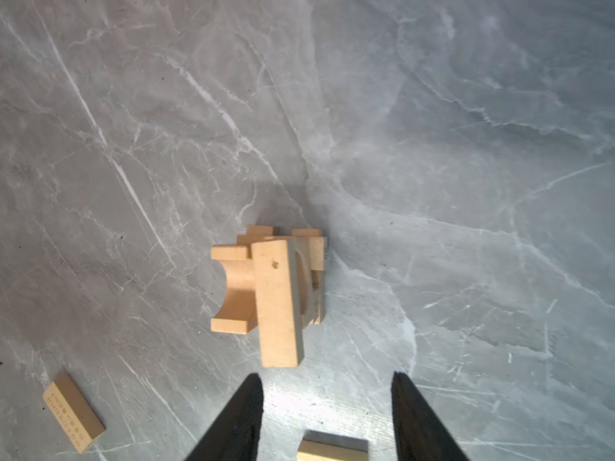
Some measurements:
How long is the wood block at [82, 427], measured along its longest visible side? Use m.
I make the wood block at [82, 427] about 0.075 metres.
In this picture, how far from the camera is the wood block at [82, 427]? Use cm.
That's 28.2 centimetres.
